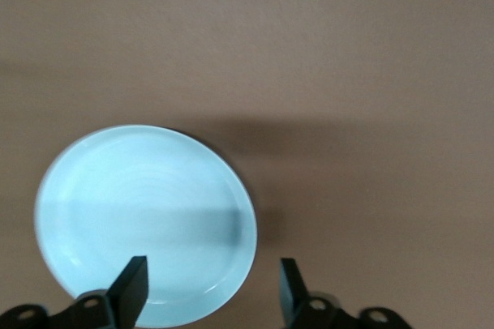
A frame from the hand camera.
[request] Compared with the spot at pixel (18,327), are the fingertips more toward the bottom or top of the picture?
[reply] top
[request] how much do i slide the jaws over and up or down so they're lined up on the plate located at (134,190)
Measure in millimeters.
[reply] 77 mm to the left; 20 mm up
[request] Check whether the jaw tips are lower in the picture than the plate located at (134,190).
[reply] yes
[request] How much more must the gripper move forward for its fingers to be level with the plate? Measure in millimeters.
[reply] 112 mm
